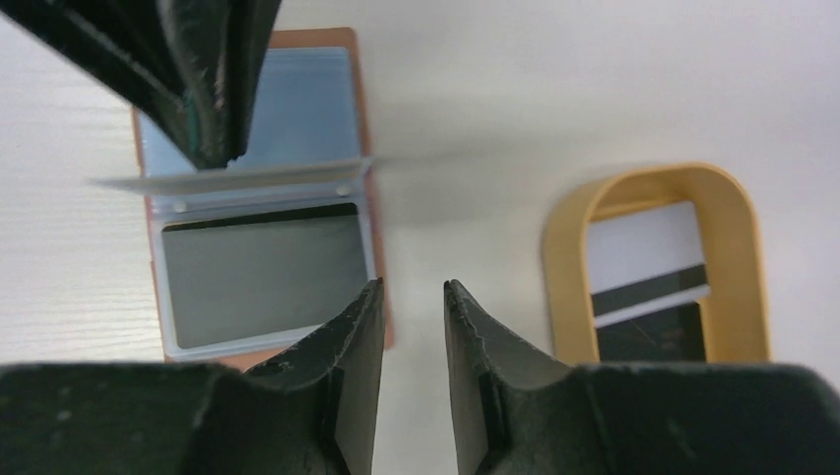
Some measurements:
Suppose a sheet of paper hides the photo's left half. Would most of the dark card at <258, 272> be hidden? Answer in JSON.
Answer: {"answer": "yes"}
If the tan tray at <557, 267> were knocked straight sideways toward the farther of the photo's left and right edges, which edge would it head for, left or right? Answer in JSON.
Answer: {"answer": "left"}
